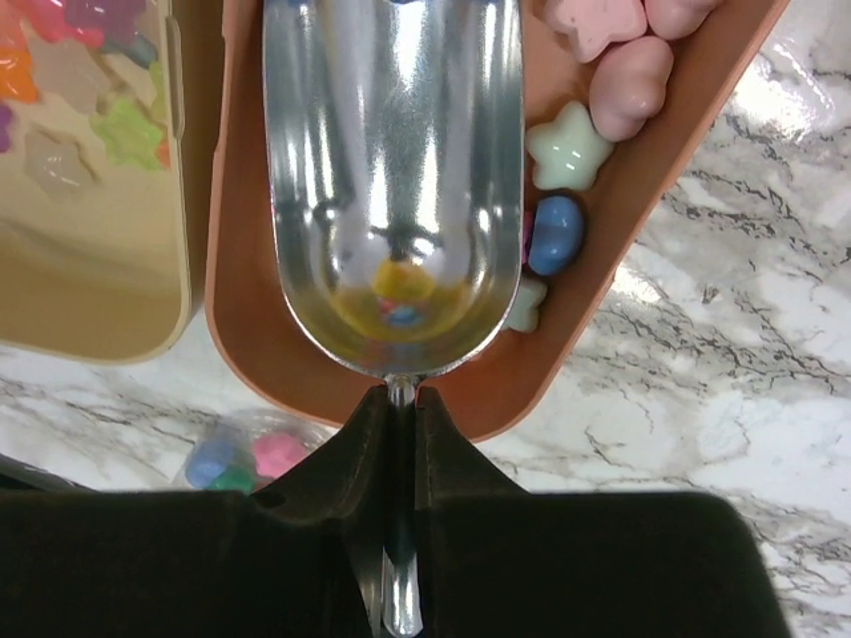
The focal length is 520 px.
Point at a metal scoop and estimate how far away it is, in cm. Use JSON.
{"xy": [394, 99], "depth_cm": 12.1}
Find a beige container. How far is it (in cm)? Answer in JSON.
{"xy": [101, 265], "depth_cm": 18.8}
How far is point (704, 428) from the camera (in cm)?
21.8
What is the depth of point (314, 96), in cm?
11.9
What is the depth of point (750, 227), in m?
0.164
